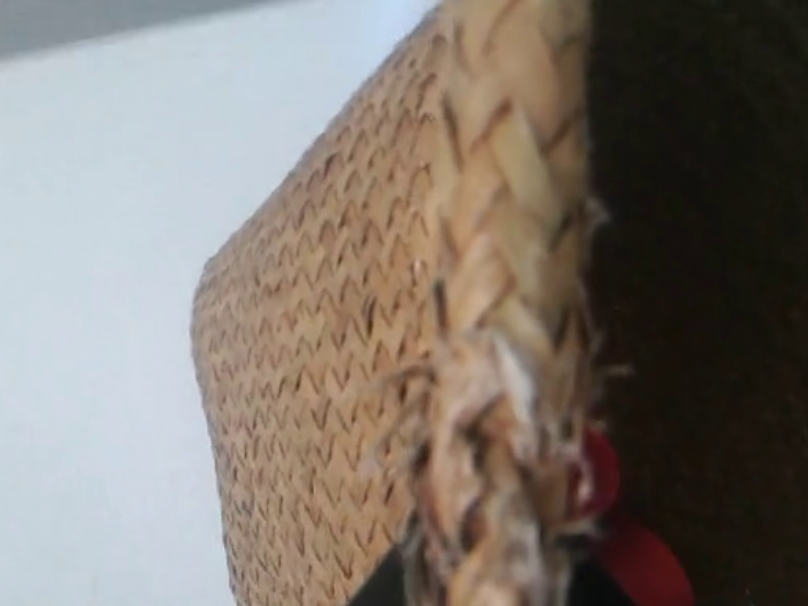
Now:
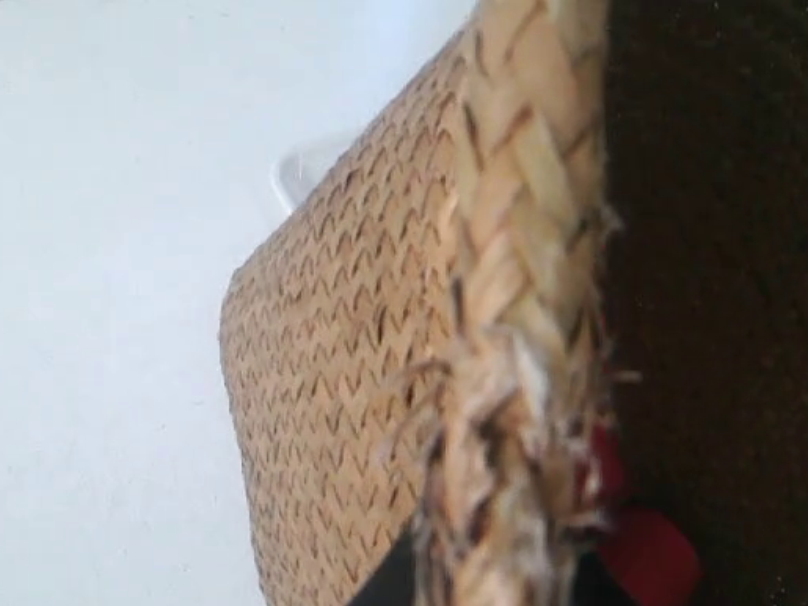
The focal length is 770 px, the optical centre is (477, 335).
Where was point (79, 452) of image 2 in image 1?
[57, 531]
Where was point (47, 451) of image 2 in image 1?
[27, 530]
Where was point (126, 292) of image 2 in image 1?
[107, 373]
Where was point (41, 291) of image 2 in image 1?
[25, 372]
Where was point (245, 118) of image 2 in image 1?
[227, 203]
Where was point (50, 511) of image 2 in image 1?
[28, 590]
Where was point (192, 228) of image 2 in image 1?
[173, 309]
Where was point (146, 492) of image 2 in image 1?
[122, 570]
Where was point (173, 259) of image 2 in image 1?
[154, 340]
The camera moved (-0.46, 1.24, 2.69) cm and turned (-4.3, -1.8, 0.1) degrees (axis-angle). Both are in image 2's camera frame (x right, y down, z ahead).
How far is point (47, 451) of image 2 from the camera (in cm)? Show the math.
Same point in image 1: (27, 530)
Lens distortion: small
Without the rotation = (27, 530) rotated by (4.3, 1.8, -0.1) degrees = (66, 467)
Shift in x = 66 - 47 = 19 px
Pixels from centre = 66 - 477 = -411 px
Depth = (focal length × move right - pixels from centre × move ahead) / shift = (770 × (-0.46) - (-411) × 2.69) / 19 = (-354.2 - (-1105.59)) / 19 = 751.39 / 19 = 39.5 cm
